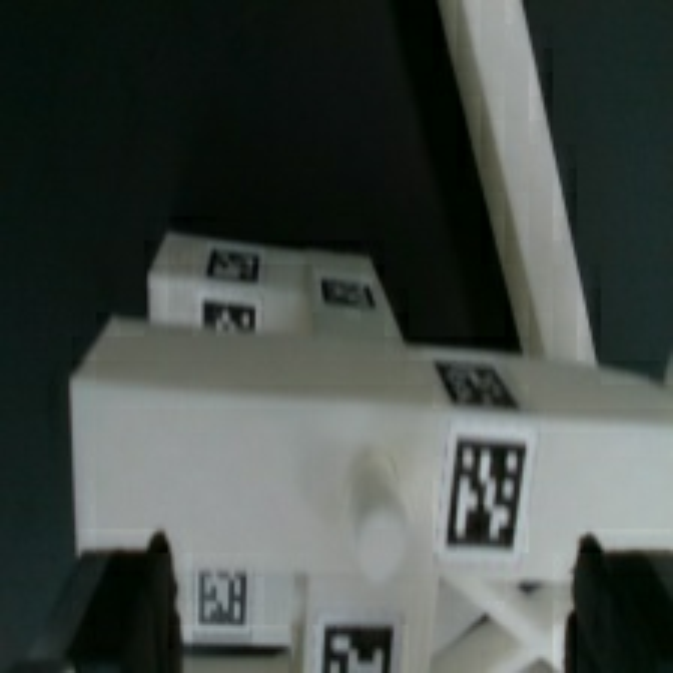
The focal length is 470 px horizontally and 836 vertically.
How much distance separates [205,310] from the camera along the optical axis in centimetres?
18.9

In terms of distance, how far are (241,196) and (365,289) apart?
60mm

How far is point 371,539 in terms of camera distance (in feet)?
0.354

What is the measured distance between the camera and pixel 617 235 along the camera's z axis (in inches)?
9.12

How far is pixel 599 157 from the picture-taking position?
224 millimetres

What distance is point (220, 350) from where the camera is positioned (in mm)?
129

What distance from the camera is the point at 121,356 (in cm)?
12.1

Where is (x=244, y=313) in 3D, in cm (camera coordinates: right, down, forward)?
(-3.9, -0.4, 19.2)

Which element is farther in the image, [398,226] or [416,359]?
[398,226]

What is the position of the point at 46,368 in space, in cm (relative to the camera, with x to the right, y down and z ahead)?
(-13.2, 0.9, 21.3)

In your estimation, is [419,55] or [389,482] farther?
[419,55]

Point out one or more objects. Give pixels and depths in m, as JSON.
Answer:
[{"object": "round peg", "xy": [377, 512], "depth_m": 0.108}, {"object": "large white block", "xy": [286, 437], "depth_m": 0.119}, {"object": "tag", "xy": [485, 491], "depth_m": 0.127}, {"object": "long white bar", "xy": [518, 166], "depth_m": 0.188}]

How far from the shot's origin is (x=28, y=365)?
212 millimetres

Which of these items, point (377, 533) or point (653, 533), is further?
point (653, 533)

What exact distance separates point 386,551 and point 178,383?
5.5cm

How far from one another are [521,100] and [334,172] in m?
0.078

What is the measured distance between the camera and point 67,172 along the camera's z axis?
19.9 cm
